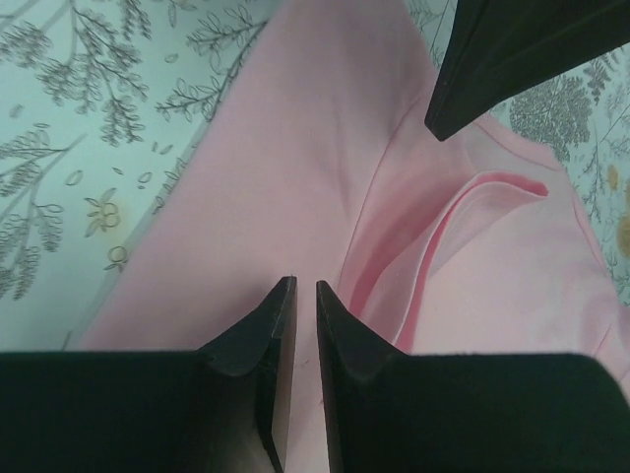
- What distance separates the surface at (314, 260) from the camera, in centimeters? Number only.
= 18.1
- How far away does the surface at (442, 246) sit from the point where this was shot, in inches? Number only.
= 8.1
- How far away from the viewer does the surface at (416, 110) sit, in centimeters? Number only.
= 21.1
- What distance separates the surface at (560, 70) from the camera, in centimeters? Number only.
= 15.0
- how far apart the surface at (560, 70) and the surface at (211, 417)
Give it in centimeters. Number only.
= 17.6
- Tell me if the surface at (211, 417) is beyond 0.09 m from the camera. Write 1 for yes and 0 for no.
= 0
